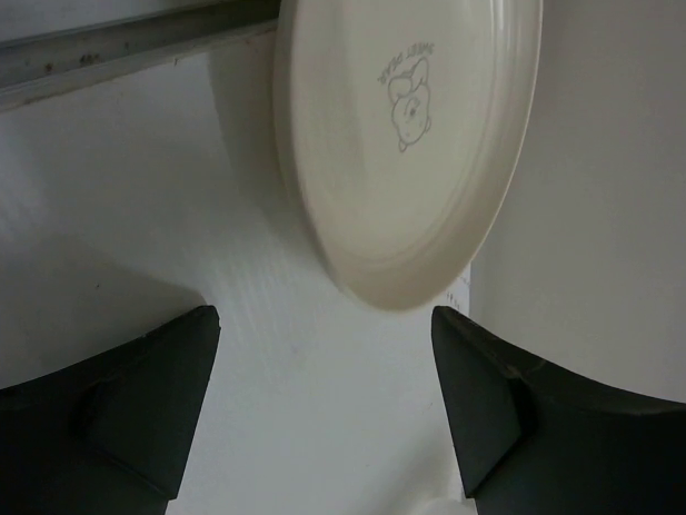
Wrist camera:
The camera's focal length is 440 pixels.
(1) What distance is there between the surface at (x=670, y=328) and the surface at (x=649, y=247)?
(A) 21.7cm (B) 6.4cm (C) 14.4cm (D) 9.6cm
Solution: B
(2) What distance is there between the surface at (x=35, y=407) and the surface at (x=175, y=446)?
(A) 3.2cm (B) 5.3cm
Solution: B
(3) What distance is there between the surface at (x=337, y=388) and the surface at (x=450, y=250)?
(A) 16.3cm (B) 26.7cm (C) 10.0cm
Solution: C
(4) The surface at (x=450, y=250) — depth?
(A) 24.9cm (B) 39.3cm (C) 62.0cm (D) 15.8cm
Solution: A
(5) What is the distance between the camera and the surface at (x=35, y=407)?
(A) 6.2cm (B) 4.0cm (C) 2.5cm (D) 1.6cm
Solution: A
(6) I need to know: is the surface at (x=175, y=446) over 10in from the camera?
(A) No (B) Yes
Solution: A
